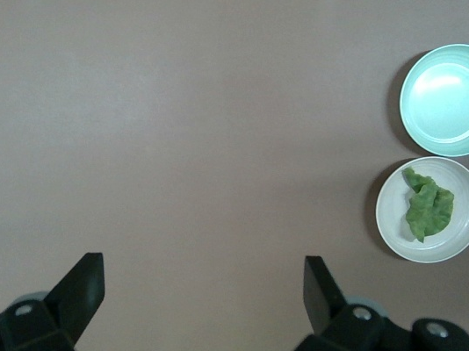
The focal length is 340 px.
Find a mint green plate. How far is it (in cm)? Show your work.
Location: (452, 92)
Endpoints: (451, 45), (451, 156)
Apparent span = 156 − 45 = 111 px
Real span ≈ 19.9 cm
Depth = focal length × real span ÷ apparent span = 340 × 19.9 ÷ 111 = 61.0 cm
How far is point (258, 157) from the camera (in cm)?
62.8
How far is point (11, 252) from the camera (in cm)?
63.9
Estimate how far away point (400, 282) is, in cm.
65.0
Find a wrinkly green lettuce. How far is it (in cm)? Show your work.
Location: (429, 214)
Endpoints: (410, 205), (452, 202)
Apparent span = √((452 − 410)² + (205 − 202)²) = 42 px
Real span ≈ 7.4 cm
Depth = focal length × real span ÷ apparent span = 340 × 7.4 ÷ 42 = 59.9 cm
